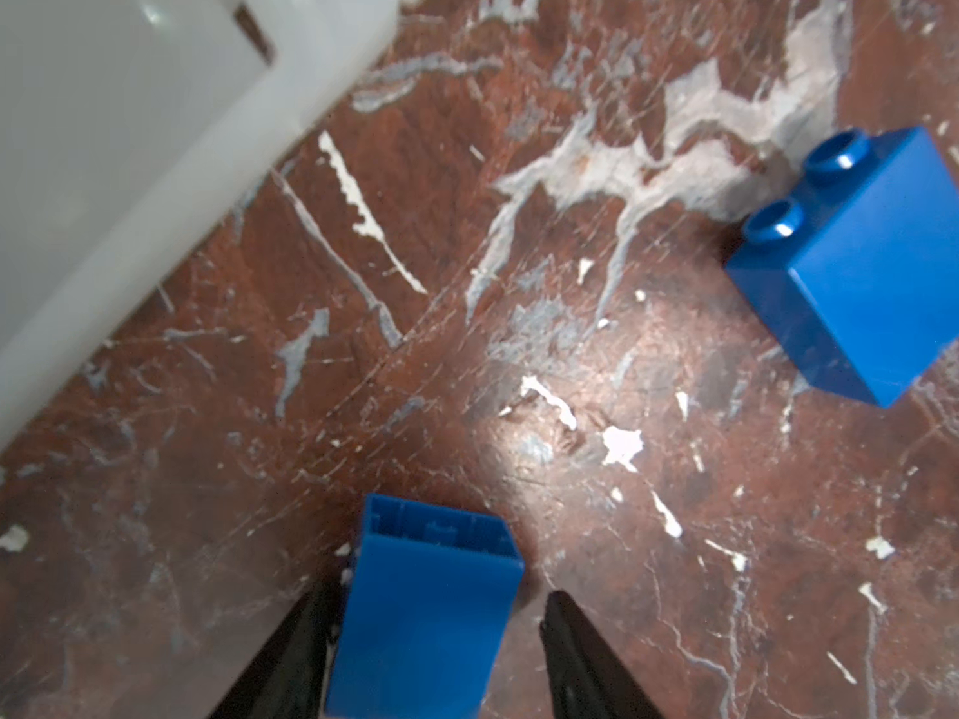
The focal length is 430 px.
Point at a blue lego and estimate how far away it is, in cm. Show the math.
Location: (441, 567)
Opposite edges: (346, 603), (502, 634)
Apparent size = sqrt((502 - 346)**2 + (634 - 603)**2) = 159 px
Physical size ~ 3.1 cm
Depth = focal length * physical size / apparent size = 430 * 3.1 / 159 = 8.4 cm
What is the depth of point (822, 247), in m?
0.077
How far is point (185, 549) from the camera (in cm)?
9.0
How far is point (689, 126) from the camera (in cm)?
8.5
